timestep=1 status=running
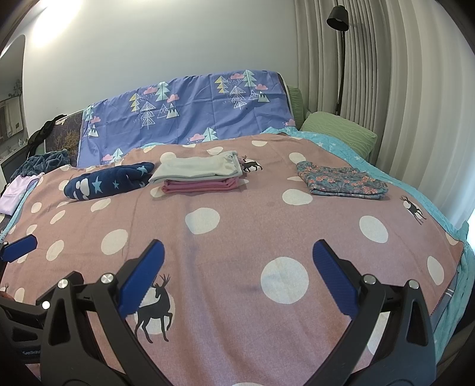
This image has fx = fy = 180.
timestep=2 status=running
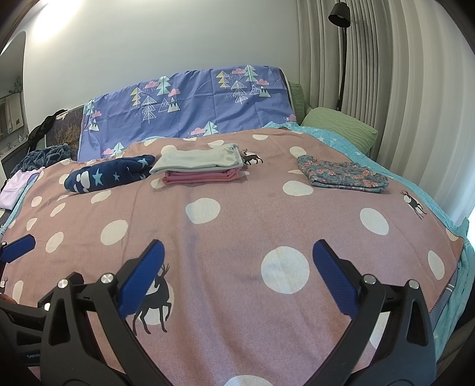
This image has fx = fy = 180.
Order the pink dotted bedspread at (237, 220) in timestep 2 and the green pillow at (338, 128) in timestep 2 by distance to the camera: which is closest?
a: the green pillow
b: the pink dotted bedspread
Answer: b: the pink dotted bedspread
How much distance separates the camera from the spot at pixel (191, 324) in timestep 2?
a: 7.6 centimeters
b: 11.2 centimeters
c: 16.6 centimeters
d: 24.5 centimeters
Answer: c: 16.6 centimeters
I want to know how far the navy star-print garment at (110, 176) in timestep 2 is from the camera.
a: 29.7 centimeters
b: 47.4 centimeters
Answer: b: 47.4 centimeters
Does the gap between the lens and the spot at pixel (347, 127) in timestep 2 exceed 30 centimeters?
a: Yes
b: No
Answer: a: Yes
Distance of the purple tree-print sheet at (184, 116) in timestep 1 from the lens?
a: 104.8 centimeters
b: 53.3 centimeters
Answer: a: 104.8 centimeters
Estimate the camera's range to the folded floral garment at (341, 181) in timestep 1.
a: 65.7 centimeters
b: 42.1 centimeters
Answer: b: 42.1 centimeters
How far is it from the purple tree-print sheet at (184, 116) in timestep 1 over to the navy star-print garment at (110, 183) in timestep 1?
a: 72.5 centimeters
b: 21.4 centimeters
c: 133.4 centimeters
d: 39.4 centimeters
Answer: a: 72.5 centimeters
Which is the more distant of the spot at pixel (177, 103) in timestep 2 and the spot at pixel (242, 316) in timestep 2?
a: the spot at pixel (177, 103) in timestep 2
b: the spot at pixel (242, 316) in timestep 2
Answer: a: the spot at pixel (177, 103) in timestep 2
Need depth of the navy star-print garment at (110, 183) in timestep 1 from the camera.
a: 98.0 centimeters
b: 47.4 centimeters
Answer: b: 47.4 centimeters
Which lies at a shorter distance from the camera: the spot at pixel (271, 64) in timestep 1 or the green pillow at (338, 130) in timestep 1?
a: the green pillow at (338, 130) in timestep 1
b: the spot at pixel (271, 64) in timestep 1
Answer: a: the green pillow at (338, 130) in timestep 1
